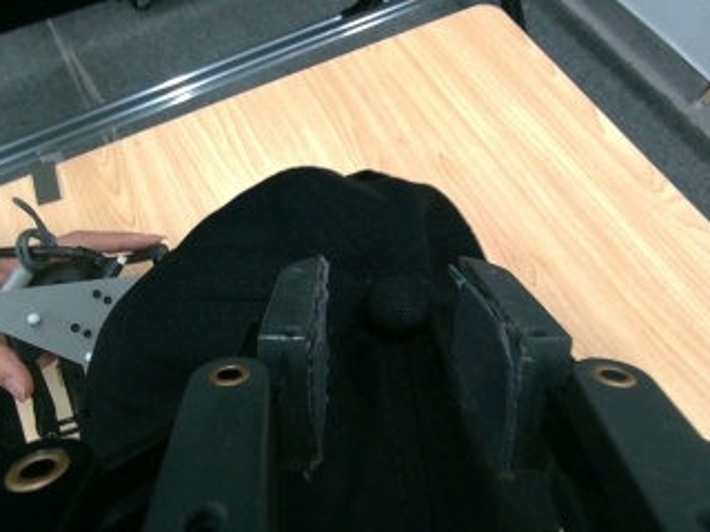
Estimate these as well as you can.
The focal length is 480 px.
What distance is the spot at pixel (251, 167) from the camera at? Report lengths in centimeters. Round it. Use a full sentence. The spot at pixel (251, 167) has a depth from the camera of 46 centimeters.
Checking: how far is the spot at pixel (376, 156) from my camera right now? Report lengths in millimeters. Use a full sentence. From the lens, the spot at pixel (376, 156) is about 471 millimeters away.
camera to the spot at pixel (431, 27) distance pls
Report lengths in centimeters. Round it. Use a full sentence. Seen from the camera, the spot at pixel (431, 27) lies at a depth of 55 centimeters.
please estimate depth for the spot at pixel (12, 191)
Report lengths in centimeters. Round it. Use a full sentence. From the viewpoint of this photo, the spot at pixel (12, 191) is 43 centimeters away.
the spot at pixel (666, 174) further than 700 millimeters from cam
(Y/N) Y
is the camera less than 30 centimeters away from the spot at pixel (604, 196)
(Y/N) N
